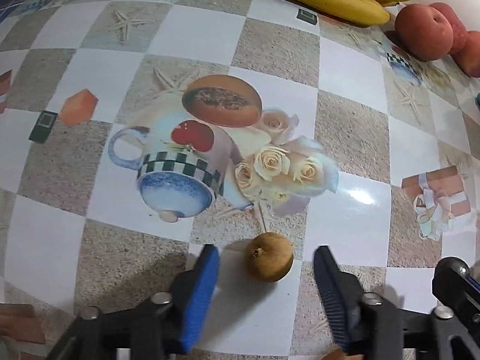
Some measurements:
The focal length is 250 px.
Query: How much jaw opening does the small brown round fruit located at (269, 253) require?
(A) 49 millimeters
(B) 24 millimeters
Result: B
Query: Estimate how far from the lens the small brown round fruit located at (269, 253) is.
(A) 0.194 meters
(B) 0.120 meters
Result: B
